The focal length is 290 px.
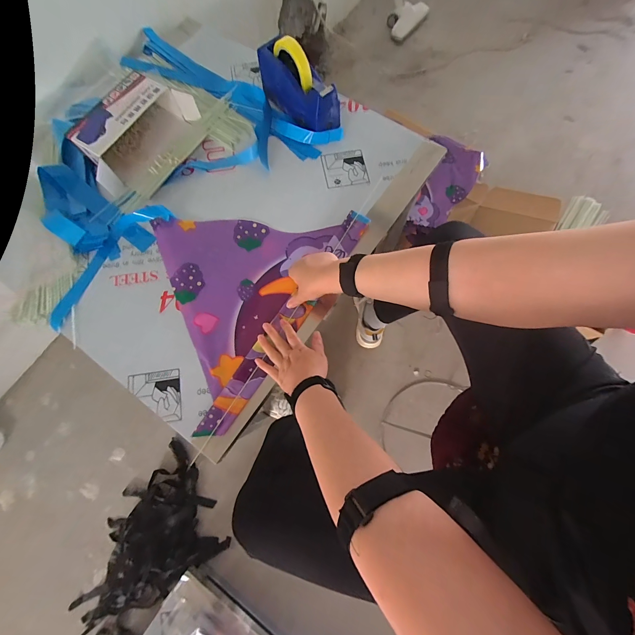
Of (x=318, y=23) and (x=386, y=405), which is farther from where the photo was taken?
(x=318, y=23)

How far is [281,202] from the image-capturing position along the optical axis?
0.622m

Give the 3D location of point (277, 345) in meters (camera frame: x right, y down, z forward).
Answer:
(-0.072, 0.050, 0.526)

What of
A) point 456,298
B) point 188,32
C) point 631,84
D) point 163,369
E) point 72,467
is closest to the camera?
point 456,298

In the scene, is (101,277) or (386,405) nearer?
(101,277)

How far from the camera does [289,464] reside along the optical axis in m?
0.542

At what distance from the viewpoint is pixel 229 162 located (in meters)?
0.653

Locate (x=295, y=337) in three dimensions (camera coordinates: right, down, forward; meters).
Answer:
(-0.039, 0.036, 0.515)

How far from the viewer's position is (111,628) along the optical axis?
0.797m

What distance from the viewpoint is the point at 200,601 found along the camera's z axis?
720 mm

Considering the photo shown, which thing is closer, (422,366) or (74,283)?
(74,283)

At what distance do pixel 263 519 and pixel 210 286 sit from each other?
412 mm

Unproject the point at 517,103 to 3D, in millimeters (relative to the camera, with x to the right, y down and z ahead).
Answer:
(811, -863, 1193)

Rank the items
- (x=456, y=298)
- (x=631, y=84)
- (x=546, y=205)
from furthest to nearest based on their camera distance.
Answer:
(x=631, y=84), (x=546, y=205), (x=456, y=298)

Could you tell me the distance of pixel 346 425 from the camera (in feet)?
1.117

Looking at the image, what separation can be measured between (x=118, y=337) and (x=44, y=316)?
0.149 m

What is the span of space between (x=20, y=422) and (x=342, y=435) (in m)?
1.155

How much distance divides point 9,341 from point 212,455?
89.2cm

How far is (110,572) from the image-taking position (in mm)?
797

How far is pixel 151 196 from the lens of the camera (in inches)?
25.14

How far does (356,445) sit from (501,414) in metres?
0.343

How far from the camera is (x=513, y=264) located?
28.8 centimetres

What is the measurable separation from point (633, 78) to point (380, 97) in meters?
0.996
